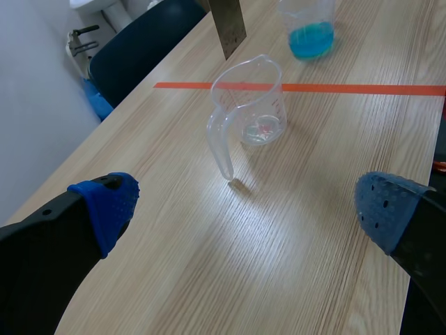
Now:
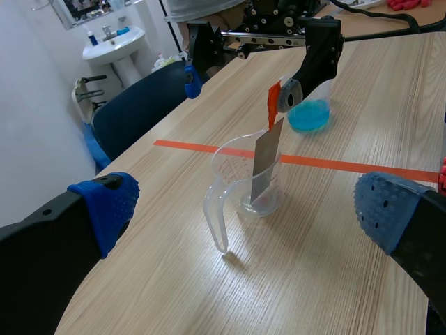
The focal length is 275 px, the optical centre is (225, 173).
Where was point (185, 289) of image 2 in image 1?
[195, 214]
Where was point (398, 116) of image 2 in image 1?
[408, 32]
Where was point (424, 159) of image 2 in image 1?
[432, 74]
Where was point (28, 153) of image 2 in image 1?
[32, 111]
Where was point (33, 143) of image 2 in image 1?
[35, 101]
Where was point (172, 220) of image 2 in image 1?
[178, 156]
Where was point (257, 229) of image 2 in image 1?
[261, 157]
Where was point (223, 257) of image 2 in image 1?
[229, 183]
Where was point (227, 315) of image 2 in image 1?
[235, 232]
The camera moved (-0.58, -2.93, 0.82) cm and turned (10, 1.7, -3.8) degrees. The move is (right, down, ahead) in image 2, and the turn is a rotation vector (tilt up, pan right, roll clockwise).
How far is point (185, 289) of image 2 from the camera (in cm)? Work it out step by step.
In image 1: (195, 214)
Lens distortion: small
Corrected for the turn = (195, 214) rotated by (-10, -1.7, 3.8) degrees = (181, 263)
Shift in y = 263 - 289 = -26 px
Pixels from centre = 263 - 173 = 90 px
Depth = (focal length · move down - pixels from centre · move ahead) / shift = (275 · (-2.93) - 90 · 0.82) / (-26) = (-805.75 - 73.8) / (-26) = -879.55 / (-26) = 33.8 cm
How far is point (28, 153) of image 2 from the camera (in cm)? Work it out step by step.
In image 1: (32, 111)
Lens distortion: small
Corrected for the turn = (32, 111) rotated by (-10, -1.7, 3.8) degrees = (28, 146)
Shift in y = 146 - 153 = -7 px, too small to triangulate
Depth ≈ 121.5 cm
